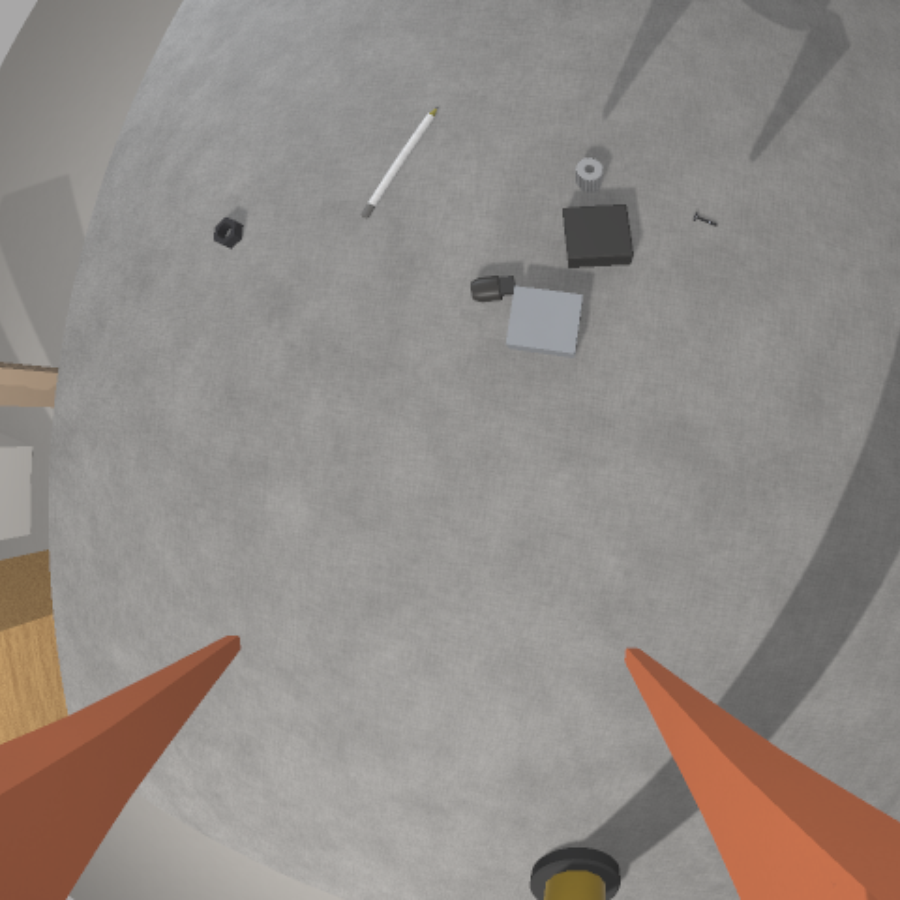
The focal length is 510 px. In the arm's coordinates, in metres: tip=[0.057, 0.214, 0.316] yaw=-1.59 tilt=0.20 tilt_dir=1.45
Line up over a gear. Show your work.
Gear: pixel (589, 175)
Spot straight below the gripper: (521, 512)
Offset right in the picture ≈ 0.052 m
Offset up in the picture ≈ 0.258 m
Picture right, in the arm's axes = (cos(yaw), sin(yaw)) = (cos(-1.59), sin(-1.59)) = (-0.019, -1.000)
Picture up, in the arm's axes = (-sin(yaw), cos(yaw)) = (1.000, -0.019)
Move = offset right × picture right + offset up × picture up = 0.052 × (-0.019, -1.000) + 0.258 × (1.000, -0.019) = (0.257, -0.057) m
Goal = tip + move = (0.057, 0.214) + (0.257, -0.057) = (0.314, 0.157) m
Distance to move = √(0.257² + (-0.057)²) = 0.263 m
Lined up already (within 0.02 m)? 0.263 ≥ 0.02, so no
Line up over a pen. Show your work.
Pen: pixel (398, 164)
Spot straight below the gripper: (521, 512)
Offset right in the picture ≈ -0.107 m
Offset up in the picture ≈ 0.288 m
Picture right, in the arm's axes = (cos(yaw), sin(yaw)) = (cos(-1.59), sin(-1.59)) = (-0.019, -1.000)
Picture up, in the arm's axes = (-sin(yaw), cos(yaw)) = (1.000, -0.019)
Move = offset right × picture right + offset up × picture up = -0.107 × (-0.019, -1.000) + 0.288 × (1.000, -0.019) = (0.290, 0.102) m
Goal = tip + move = (0.057, 0.214) + (0.290, 0.102) = (0.347, 0.316) m
Distance to move = √(0.290² + 0.102²) = 0.307 m
Lined up already (within 0.02 m)? 0.307 ≥ 0.02, so no
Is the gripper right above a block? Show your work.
Block: pixel (544, 321)
Spot straight below the gripper: (521, 512)
Offset right in the picture ≈ 0.016 m
Offset up in the picture ≈ 0.139 m
Picture right, in the arm's axes = (cos(yaw), sin(yaw)) = (cos(-1.59), sin(-1.59)) = (-0.019, -1.000)
Picture up, in the arm's axes = (-sin(yaw), cos(yaw)) = (1.000, -0.019)
Move = offset right × picture right + offset up × picture up = 0.016 × (-0.019, -1.000) + 0.139 × (1.000, -0.019) = (0.139, -0.019) m
Goal = tip + move = (0.057, 0.214) + (0.139, -0.019) = (0.196, 0.195) m
Distance to move = √(0.139² + (-0.019)²) = 0.140 m
Lined up (within 0.02 m)? 0.140 ≥ 0.02, so no
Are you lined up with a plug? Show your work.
Plug: pixel (492, 287)
Spot straight below the gripper: (521, 512)
Offset right in the picture ≈ -0.022 m
Offset up in the picture ≈ 0.167 m
Picture right, in the arm's axes = (cos(yaw), sin(yaw)) = (cos(-1.59), sin(-1.59)) = (-0.019, -1.000)
Picture up, in the arm's axes = (-sin(yaw), cos(yaw)) = (1.000, -0.019)
Move = offset right × picture right + offset up × picture up = -0.022 × (-0.019, -1.000) + 0.167 × (1.000, -0.019) = (0.167, 0.019) m
Goal = tip + move = (0.057, 0.214) + (0.167, 0.019) = (0.224, 0.233) m
Distance to move = √(0.167² + 0.019²) = 0.168 m
Lined up (within 0.02 m)? 0.168 ≥ 0.02, so no
